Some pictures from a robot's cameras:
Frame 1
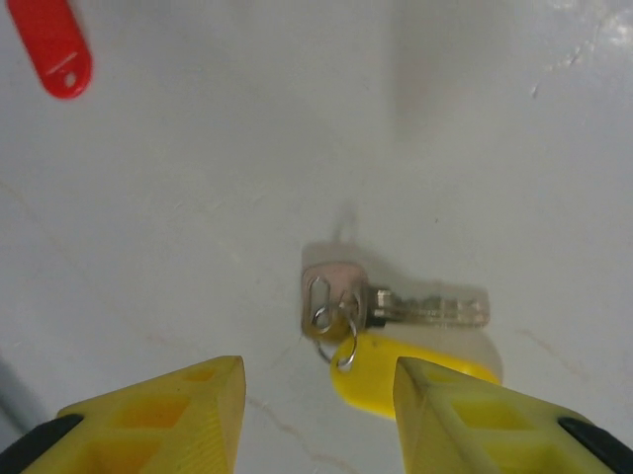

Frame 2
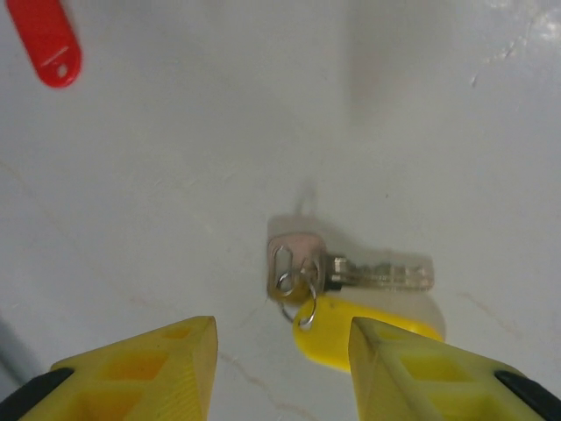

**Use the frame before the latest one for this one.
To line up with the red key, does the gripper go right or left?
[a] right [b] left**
b

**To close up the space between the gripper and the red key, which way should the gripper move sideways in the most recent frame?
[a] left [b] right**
a

